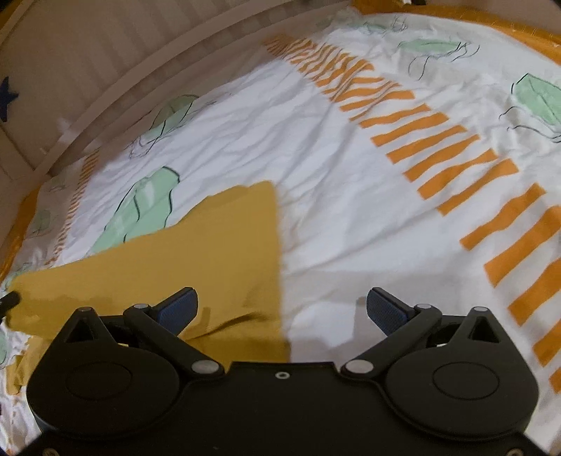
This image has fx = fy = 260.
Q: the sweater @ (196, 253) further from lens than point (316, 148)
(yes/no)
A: No.
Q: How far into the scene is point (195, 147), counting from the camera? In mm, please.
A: 431 millimetres from the camera.
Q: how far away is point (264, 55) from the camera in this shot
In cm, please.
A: It's about 69.6 centimetres away.
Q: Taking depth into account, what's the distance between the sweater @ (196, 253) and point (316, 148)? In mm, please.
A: About 170 millimetres apart.
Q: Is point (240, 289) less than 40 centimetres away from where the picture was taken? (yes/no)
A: Yes.
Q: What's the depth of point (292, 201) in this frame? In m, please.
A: I'd estimate 0.248 metres.
